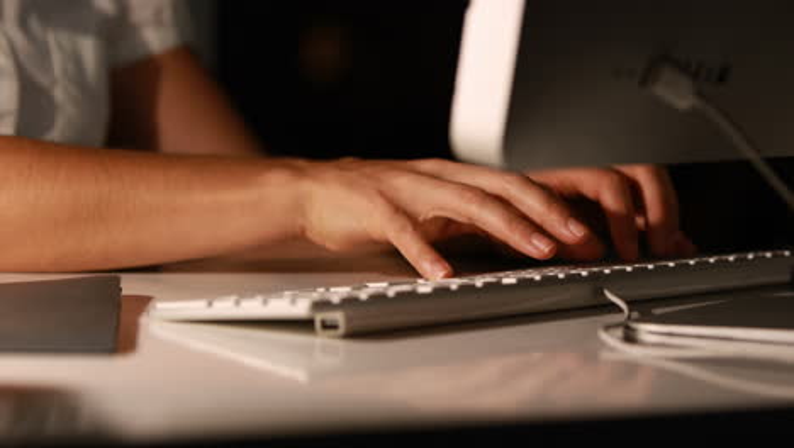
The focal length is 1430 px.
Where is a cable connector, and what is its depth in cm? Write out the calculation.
Position in the image: (672, 85)
Edges: (648, 68), (696, 106)
Apparent span = sqrt((696 - 648)^2 + (106 - 68)^2) = 61 px
Real span ≈ 3.2 cm
Distance from the camera = focal length * real span / apparent span = 1430 * 3.2 / 61 = 75.0 cm
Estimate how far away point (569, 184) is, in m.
0.941
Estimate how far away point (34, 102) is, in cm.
107.9
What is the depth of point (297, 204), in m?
0.865
